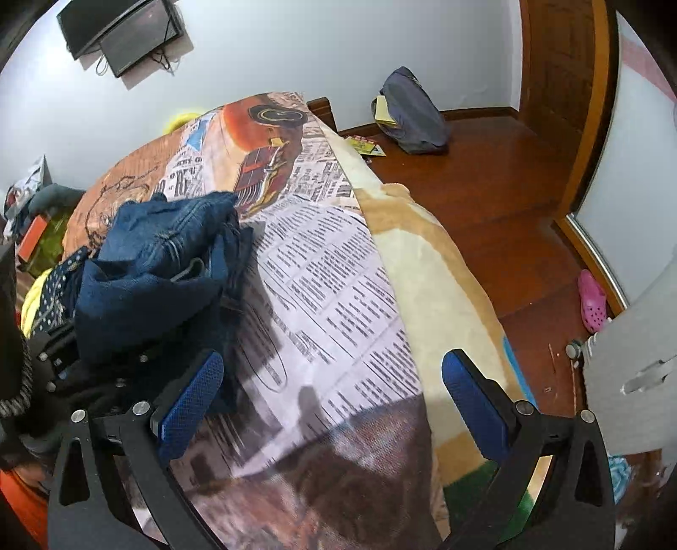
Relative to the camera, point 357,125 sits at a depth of 1313 millimetres.
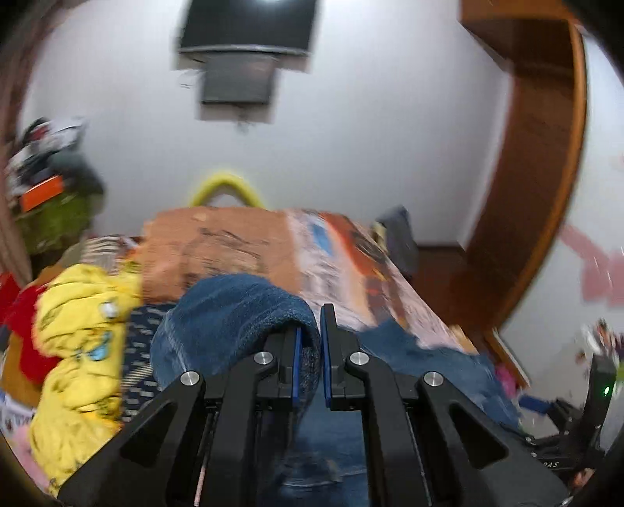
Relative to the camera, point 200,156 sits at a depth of 1177 millimetres.
